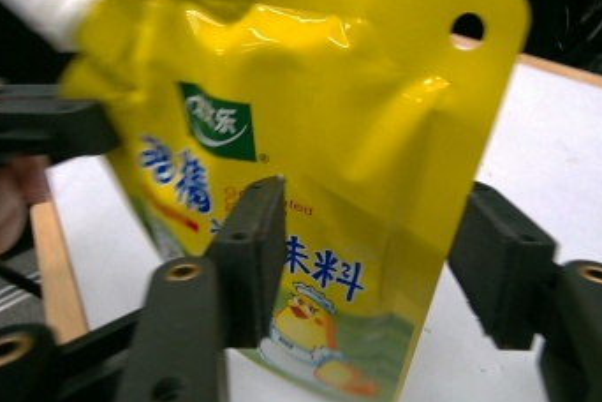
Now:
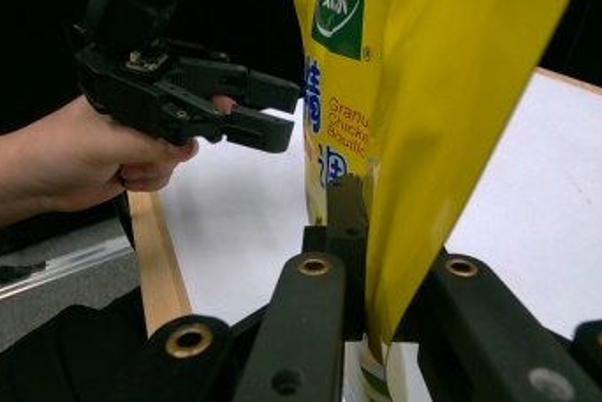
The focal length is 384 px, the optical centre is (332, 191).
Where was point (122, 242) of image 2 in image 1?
hidden
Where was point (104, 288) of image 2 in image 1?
hidden
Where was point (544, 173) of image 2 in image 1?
hidden
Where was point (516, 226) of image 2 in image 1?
hidden
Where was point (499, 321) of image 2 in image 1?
on the gripper
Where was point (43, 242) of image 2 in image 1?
out of view
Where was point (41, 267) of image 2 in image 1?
out of view
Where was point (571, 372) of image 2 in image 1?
on the gripper
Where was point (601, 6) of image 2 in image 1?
out of view
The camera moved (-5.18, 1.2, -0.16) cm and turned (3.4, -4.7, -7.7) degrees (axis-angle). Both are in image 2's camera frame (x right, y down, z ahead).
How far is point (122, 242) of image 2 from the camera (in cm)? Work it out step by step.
In image 1: hidden, so can't triangulate
Depth ≈ 116.4 cm
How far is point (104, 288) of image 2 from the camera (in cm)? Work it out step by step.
In image 1: hidden, so can't triangulate
Depth ≈ 106.0 cm
